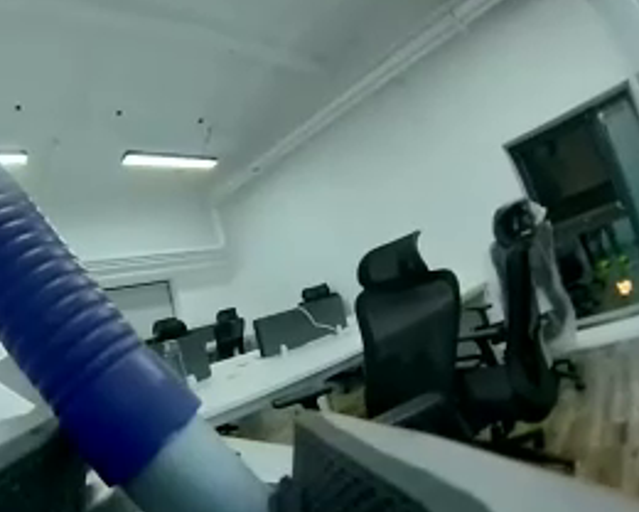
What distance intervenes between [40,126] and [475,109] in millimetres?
4367

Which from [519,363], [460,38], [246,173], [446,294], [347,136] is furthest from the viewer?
[246,173]

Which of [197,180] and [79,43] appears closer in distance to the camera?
[79,43]

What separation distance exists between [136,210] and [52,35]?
9.107 ft

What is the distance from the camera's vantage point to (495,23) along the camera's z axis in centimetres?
309.0

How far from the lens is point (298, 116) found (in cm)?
437.8

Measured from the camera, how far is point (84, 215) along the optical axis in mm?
4060

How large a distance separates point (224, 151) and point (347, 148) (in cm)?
190.1

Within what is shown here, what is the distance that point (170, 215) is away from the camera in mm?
4991

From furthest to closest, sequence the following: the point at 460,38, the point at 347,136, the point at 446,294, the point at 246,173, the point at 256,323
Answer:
the point at 246,173 → the point at 347,136 → the point at 460,38 → the point at 256,323 → the point at 446,294

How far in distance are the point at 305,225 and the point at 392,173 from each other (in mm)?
1264

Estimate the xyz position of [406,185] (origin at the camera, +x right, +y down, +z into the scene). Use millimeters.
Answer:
(900, -697, 3897)

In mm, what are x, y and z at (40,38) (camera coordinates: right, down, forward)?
(-2123, -1804, 2106)

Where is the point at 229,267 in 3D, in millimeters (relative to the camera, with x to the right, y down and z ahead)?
(-1356, 181, 5622)

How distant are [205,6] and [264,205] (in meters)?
2.78

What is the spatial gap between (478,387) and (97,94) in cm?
384.1

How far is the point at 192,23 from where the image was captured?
2747 mm

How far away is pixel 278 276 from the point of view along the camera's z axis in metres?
5.06

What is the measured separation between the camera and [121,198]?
14.704 feet

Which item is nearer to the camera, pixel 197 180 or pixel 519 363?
pixel 519 363

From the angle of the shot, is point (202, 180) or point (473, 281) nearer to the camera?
point (473, 281)

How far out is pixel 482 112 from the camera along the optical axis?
336.6 centimetres

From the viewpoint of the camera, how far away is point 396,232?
403.8cm
